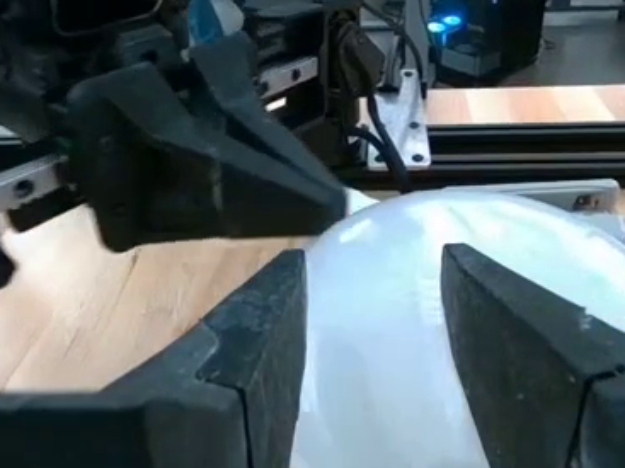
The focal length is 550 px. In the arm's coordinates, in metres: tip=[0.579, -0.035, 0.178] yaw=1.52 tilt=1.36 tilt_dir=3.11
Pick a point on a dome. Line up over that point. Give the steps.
Dome: at (380, 315)
Spot straight below the gripper: (378, 355)
Error right in the image ≈ 0.001 m
Error up in the image ≈ 0.008 m
Image right, in the arm's axes = (cos(yaw), sin(yaw)) = (cos(1.52), sin(1.52)) = (0.051, 0.999)
Image up, in the arm's axes = (-sin(yaw), cos(yaw)) = (-0.999, 0.051)
Move = error right × image right + error up × image up = 0.001 × (0.051, 0.999) + 0.008 × (-0.999, 0.051) = (-0.008, 0.001) m
New position = tip + move = (0.579, -0.035) + (-0.008, 0.001) = (0.571, -0.034) m
Length of the move = √((-0.008)² + 0.001²) = 0.008 m
Lined up already (within 0.02 m)? 0.008 < 0.02, so yes
